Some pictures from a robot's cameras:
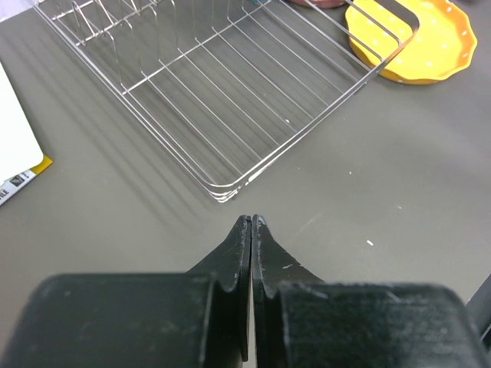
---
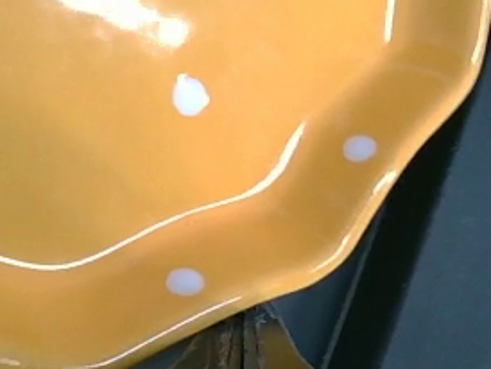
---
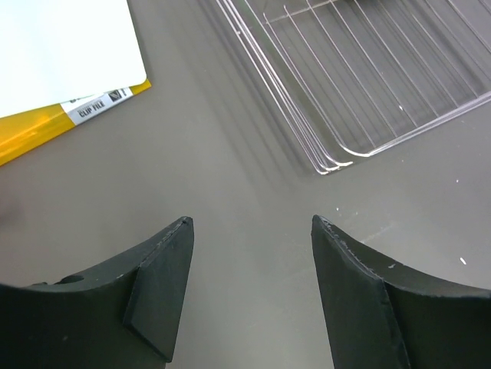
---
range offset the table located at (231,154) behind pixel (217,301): 4.3 cm
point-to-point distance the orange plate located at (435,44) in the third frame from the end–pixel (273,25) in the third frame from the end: 25.0 cm
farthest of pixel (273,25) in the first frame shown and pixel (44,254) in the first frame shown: pixel (273,25) in the first frame shown
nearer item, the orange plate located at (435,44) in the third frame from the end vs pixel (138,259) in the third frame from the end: pixel (138,259) in the third frame from the end
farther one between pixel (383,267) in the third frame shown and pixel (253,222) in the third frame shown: pixel (253,222) in the third frame shown
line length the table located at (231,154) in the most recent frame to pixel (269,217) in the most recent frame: 8.1 cm
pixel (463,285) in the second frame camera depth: 18.8 cm
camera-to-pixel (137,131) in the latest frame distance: 33.2 cm
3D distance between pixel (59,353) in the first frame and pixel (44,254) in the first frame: 36.8 cm
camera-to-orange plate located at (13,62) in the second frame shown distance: 12.3 cm
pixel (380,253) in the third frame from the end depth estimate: 34.5 cm
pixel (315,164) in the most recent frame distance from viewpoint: 33.5 cm
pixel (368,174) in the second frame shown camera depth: 14.6 cm
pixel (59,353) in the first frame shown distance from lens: 3.0 cm
